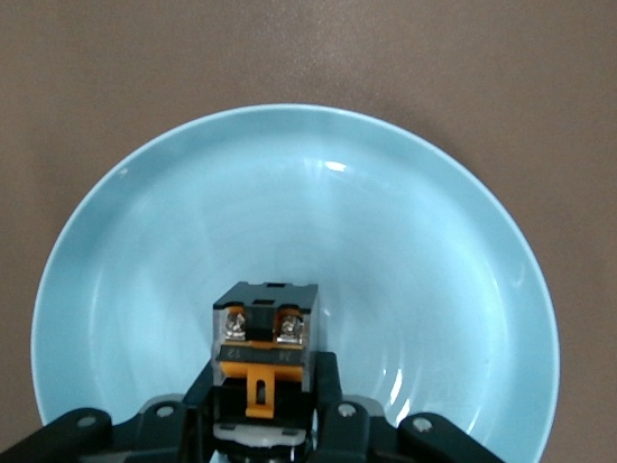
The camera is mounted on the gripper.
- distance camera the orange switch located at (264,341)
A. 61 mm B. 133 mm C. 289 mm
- B
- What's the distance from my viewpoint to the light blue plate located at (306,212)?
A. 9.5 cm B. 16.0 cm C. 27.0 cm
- B
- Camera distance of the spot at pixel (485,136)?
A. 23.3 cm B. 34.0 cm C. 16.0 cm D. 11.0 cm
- C
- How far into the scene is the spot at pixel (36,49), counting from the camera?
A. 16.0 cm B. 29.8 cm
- A
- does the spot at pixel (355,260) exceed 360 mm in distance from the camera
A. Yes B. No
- B
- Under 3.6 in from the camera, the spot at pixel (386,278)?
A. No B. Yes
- A
